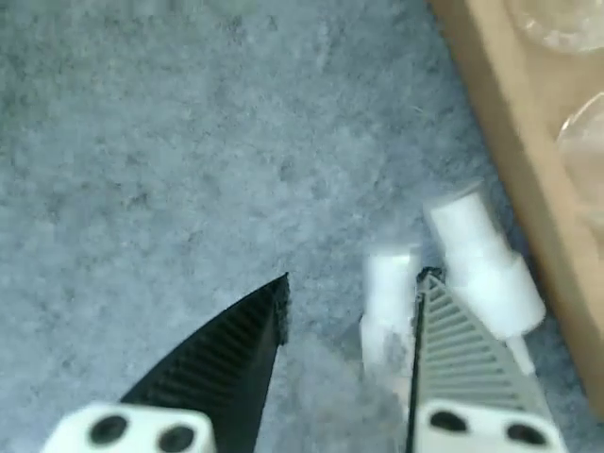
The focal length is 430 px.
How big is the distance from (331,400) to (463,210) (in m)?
0.08

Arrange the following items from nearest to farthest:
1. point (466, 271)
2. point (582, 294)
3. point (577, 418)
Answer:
point (582, 294)
point (466, 271)
point (577, 418)

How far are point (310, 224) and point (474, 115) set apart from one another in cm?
5.7

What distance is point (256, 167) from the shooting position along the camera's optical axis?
0.439ft

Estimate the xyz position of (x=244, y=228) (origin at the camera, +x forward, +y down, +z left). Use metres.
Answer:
(0.140, 0.001, 0.019)

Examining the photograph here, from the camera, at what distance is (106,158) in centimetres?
14.0

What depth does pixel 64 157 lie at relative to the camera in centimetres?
14.2

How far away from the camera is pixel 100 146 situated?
13.9cm

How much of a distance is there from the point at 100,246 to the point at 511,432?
134 mm

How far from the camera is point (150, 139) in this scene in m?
0.14

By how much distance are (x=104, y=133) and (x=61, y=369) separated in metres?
0.10

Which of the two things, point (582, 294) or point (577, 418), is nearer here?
point (582, 294)

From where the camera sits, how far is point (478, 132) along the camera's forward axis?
0.12m

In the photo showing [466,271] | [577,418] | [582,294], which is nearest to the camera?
[582,294]

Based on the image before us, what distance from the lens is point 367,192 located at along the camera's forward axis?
0.429 ft

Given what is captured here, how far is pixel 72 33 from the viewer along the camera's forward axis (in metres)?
0.13

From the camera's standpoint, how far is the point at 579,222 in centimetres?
8.4

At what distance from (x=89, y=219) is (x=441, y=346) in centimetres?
12.0

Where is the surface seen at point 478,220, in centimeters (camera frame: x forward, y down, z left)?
(11.4, -0.2, -4.7)

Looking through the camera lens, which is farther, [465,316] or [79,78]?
[79,78]

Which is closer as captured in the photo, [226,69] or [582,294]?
[582,294]

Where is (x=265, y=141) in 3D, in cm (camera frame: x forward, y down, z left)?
(13.1, -2.6, 1.1)

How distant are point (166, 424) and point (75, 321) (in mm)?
106
